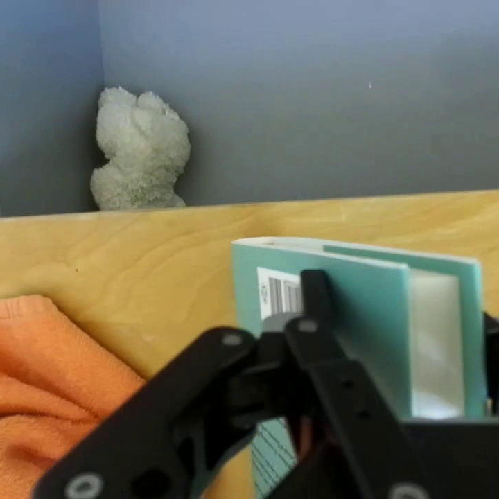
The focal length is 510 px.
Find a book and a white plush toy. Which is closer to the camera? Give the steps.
Book: pixel (405, 293), depth ~ 12.9 cm
White plush toy: pixel (141, 127), depth ~ 46.5 cm
Comparison: 12.9 < 46.5
Answer: book
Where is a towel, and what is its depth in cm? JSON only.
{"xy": [12, 383], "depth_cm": 30.1}
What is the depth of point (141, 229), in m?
0.298
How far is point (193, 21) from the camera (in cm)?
51.5
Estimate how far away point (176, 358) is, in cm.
11.2
